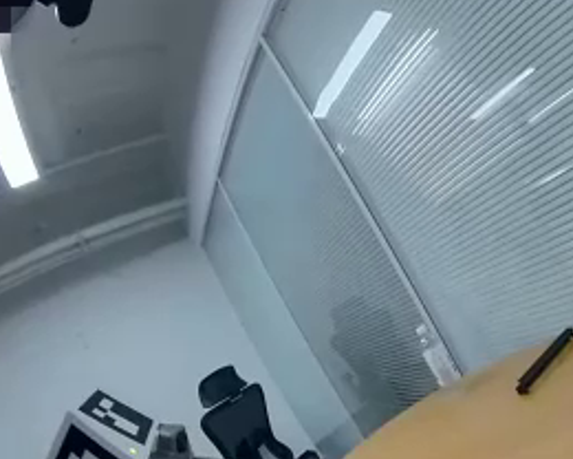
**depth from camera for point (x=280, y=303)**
218.1 cm

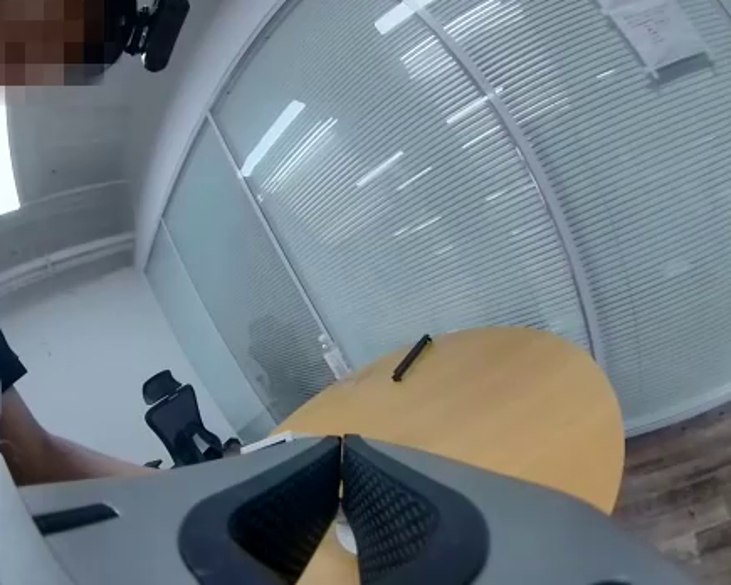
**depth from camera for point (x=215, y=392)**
230.1 cm

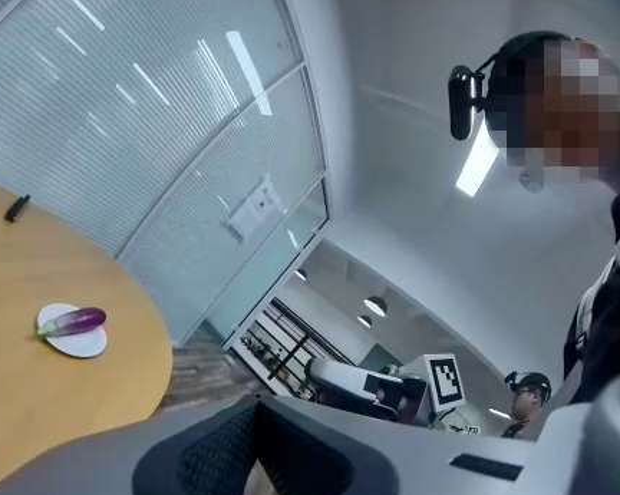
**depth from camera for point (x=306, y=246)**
291.0 cm

